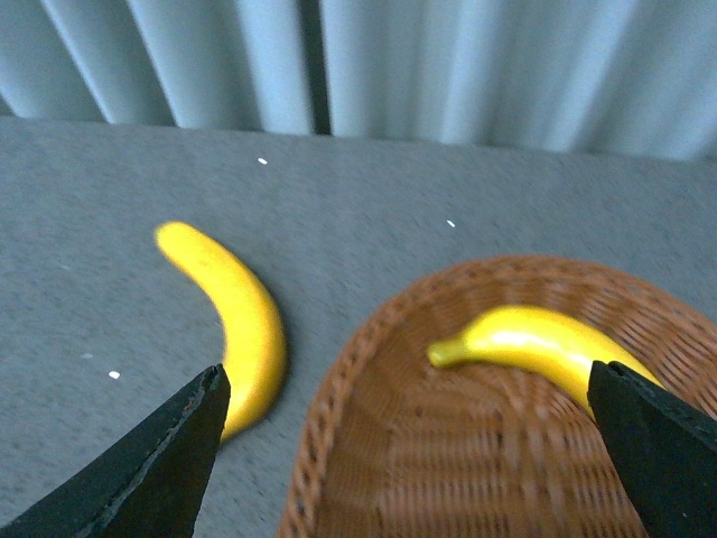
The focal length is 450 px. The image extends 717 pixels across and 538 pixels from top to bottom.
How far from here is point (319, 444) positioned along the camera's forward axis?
0.711ft

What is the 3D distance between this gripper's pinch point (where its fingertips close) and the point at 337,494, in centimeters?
15.1

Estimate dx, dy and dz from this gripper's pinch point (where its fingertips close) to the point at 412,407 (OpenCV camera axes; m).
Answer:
(0.025, 0.060, 0.177)

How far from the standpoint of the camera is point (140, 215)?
40.6cm

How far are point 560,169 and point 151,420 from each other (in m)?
0.441

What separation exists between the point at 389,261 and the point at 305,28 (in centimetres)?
23.3

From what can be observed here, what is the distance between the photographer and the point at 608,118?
17.94 inches

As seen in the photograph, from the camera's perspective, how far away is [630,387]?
0.280 ft

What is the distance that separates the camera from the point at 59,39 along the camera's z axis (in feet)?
1.525

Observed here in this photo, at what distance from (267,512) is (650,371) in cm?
24.2

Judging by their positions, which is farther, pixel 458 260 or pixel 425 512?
pixel 458 260

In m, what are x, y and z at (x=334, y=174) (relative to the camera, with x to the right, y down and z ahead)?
(-0.024, -0.098, 0.436)

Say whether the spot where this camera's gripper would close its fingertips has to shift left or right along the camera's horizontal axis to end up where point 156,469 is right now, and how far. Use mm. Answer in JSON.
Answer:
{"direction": "left", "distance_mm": 41}

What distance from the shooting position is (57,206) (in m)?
0.415

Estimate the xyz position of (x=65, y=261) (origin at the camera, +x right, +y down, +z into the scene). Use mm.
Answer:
(-248, -11, 373)

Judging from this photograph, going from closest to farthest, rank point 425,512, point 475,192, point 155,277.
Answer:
point 425,512 → point 155,277 → point 475,192

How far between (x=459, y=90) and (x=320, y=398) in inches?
13.30

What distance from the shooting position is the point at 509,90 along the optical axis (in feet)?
1.452

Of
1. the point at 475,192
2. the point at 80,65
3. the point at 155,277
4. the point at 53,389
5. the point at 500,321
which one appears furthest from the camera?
the point at 80,65

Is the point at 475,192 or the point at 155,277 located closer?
the point at 155,277

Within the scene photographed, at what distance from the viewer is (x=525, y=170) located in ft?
1.416

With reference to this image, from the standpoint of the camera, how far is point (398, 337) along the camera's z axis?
26.4 cm

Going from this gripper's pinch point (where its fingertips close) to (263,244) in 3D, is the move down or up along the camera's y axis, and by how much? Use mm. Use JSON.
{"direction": "up", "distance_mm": 48}

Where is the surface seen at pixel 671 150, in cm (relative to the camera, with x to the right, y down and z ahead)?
(32.7, -13.0, 46.3)

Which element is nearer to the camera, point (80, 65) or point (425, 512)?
point (425, 512)

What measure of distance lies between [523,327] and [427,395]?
7.3 centimetres

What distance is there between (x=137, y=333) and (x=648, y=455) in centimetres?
33.2
